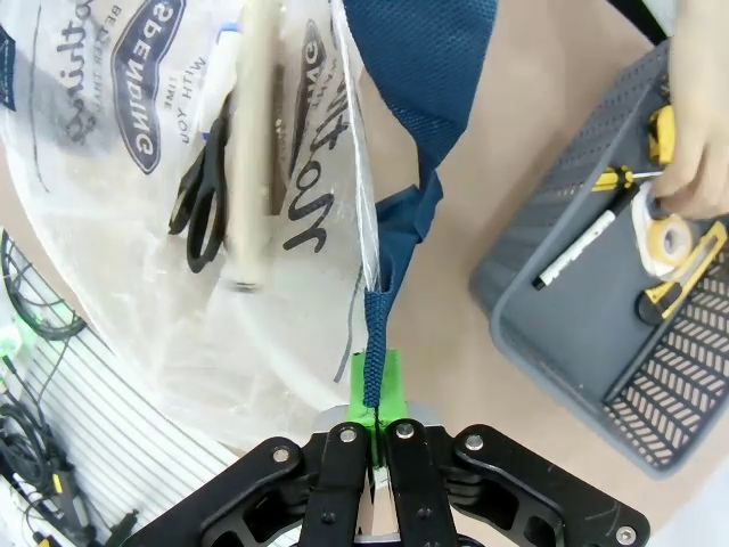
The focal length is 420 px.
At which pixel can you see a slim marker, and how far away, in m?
(581, 244), 0.314 m

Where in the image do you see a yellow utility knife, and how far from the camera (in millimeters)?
[684, 279], 300 millimeters

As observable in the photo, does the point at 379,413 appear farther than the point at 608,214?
No

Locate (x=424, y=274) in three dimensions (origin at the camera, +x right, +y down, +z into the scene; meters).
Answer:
(0.057, -0.010, 0.353)

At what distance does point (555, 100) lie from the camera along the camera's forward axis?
0.321 metres

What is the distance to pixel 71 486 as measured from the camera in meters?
0.566

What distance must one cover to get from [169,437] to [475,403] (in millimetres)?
442

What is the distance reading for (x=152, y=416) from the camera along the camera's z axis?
0.538 meters

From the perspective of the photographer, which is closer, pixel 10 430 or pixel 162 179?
pixel 162 179

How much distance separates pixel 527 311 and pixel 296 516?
29.1cm

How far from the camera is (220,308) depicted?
346mm

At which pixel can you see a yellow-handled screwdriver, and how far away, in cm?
(621, 176), 30.3 cm

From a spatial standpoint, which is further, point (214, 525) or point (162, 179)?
point (162, 179)

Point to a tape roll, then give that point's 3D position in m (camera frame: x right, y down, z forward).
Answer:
(671,238), at (0.285, -0.043, 0.301)

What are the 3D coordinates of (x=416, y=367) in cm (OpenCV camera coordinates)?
(5.2, 7.2, 35.9)

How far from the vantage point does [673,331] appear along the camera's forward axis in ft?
1.007

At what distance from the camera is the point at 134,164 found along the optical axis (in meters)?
0.348

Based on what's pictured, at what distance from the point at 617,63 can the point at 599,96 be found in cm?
4.8

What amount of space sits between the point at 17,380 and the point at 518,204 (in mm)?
766

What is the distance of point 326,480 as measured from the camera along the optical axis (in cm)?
8.7

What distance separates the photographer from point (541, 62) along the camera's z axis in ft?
1.053
